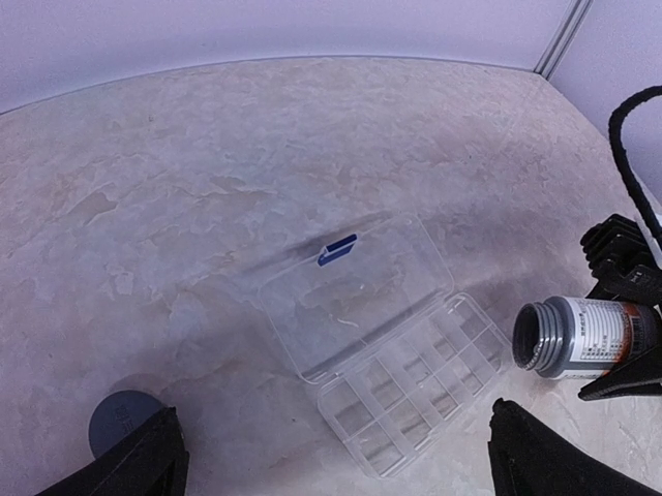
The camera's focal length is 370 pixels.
Q1. How far ahead of the fingertips, in the direction they point, is the uncapped grey bottle at (580,339)? Measure in centimeters.
A1. 6.6 centimeters

Q2. L/R offset to the uncapped grey bottle at (580,339) from the tips? Measure in centimeters.
A2. right: 13.9 centimeters

